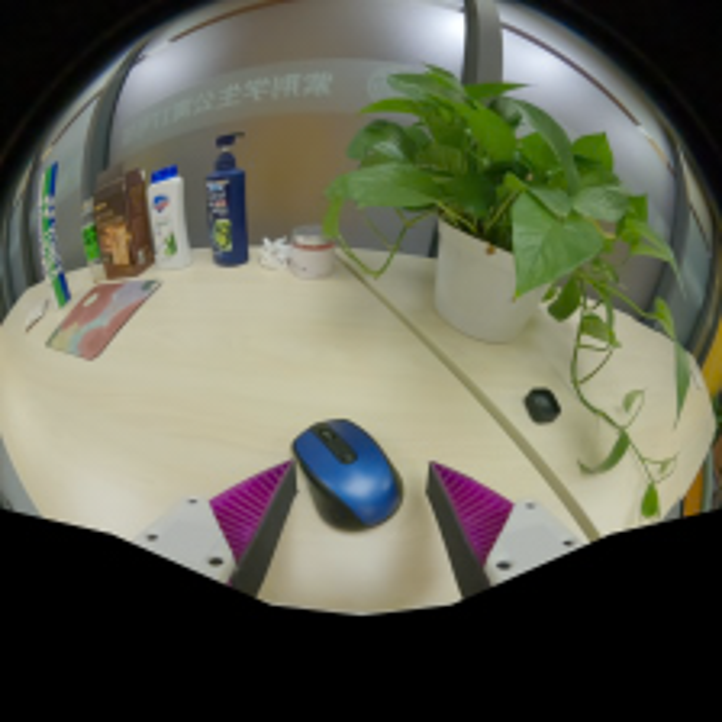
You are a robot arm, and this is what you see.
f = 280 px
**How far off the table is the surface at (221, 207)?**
About 11.3 centimetres

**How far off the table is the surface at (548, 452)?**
About 0.0 centimetres

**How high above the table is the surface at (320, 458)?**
About 3.2 centimetres

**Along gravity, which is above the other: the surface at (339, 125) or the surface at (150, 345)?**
The surface at (339, 125)

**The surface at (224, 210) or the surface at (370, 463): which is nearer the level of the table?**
The surface at (370, 463)

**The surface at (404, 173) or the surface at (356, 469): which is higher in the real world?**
The surface at (404, 173)

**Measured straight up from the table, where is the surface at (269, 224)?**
About 1.9 centimetres

